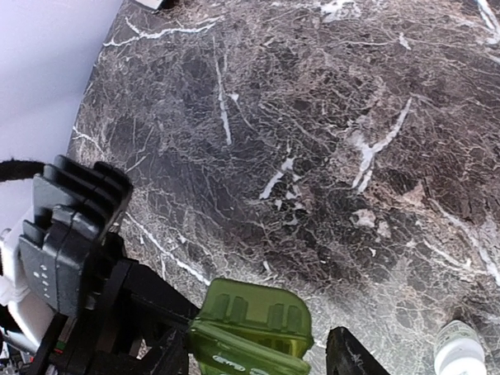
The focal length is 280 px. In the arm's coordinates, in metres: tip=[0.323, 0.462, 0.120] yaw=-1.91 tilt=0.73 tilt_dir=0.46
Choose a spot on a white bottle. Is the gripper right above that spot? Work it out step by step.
White bottle: at (459, 351)
Where the gripper would land: (340, 280)
Offset right in the picture ≈ 0.080 m
Offset up in the picture ≈ -0.025 m
Picture right, in the arm's axes = (cos(yaw), sin(yaw)) = (cos(-1.91), sin(-1.91)) = (-0.333, -0.943)
Picture up, in the arm's axes = (-sin(yaw), cos(yaw)) = (0.943, -0.333)
Move = offset right × picture right + offset up × picture up = 0.080 × (-0.333, -0.943) + (-0.025) × (0.943, -0.333) = (-0.050, -0.067) m
Target = tip + move = (0.323, 0.462) + (-0.050, -0.067) = (0.273, 0.395) m
Length of the move = √((-0.050)² + (-0.067)²) = 0.084 m
Lined up (within 0.02 m)? 0.084 ≥ 0.02, so no
